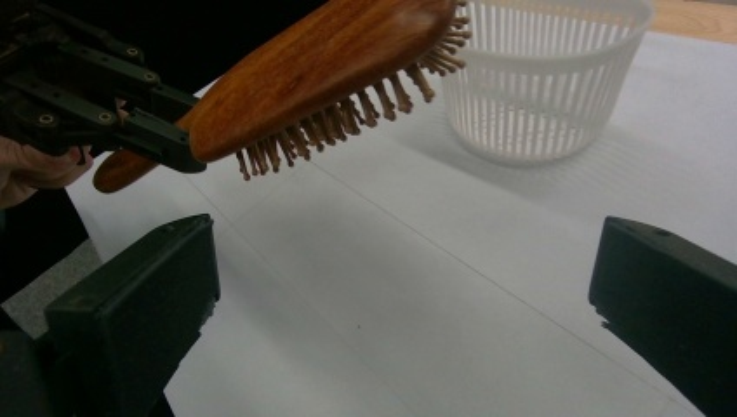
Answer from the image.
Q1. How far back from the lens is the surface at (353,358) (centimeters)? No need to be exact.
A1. 24

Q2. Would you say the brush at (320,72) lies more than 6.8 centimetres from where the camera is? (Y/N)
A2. Y

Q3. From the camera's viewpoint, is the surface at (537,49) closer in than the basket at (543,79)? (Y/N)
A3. N

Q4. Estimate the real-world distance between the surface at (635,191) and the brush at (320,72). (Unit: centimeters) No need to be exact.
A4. 24

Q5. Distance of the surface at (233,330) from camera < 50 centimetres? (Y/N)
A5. Y

